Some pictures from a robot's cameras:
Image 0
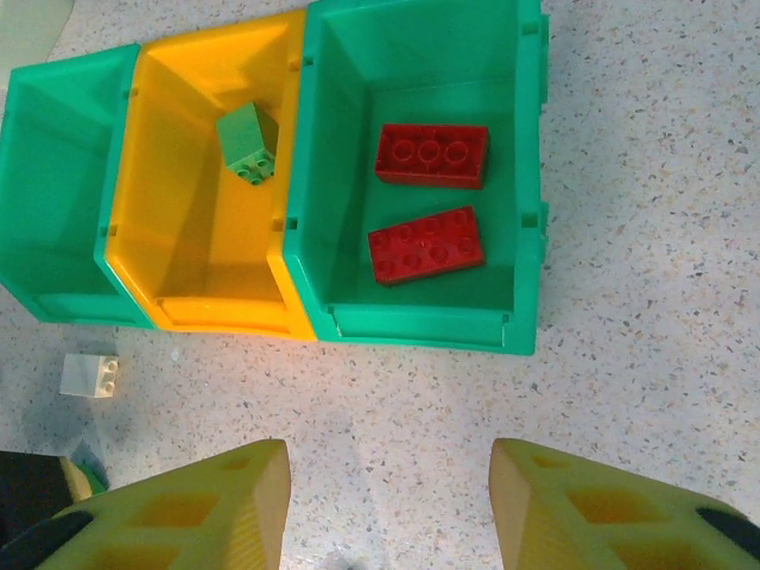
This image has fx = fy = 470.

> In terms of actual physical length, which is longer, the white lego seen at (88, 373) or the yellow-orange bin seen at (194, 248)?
the yellow-orange bin
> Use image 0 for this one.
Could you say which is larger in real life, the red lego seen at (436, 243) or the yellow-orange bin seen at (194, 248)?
the yellow-orange bin
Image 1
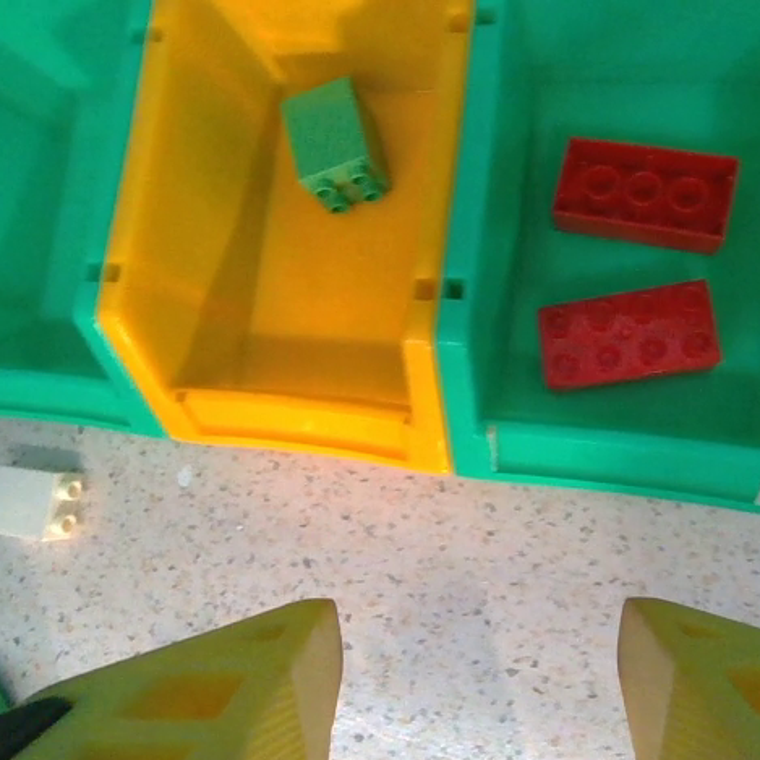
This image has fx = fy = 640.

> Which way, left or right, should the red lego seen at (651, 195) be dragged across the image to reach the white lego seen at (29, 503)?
left
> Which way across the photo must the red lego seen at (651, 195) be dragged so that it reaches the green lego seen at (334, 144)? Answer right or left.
left
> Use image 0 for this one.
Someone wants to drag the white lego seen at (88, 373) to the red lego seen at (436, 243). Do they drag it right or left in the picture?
right
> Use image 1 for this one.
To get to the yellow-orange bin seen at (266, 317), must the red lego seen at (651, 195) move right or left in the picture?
left
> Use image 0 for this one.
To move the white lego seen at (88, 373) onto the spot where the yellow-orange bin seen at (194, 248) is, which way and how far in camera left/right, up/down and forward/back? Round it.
right by 0.09 metres; up by 0.09 metres; back by 0.02 metres
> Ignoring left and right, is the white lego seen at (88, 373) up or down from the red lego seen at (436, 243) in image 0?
down
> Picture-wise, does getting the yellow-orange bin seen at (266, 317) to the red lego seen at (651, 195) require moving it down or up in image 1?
up
